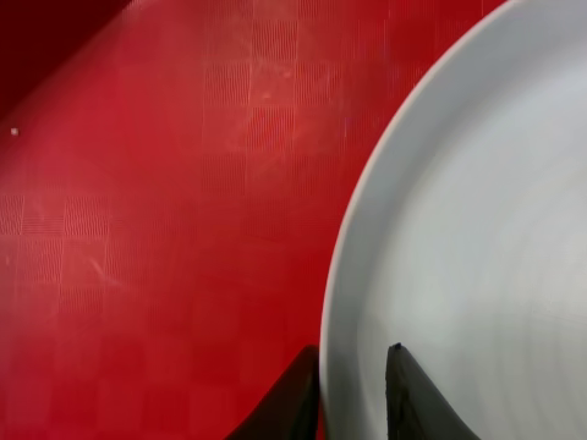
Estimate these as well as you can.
move to the plate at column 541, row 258 in tool frame (centimeters; count right and down and forward as positive) = (4.6, -2.2, 1.3)
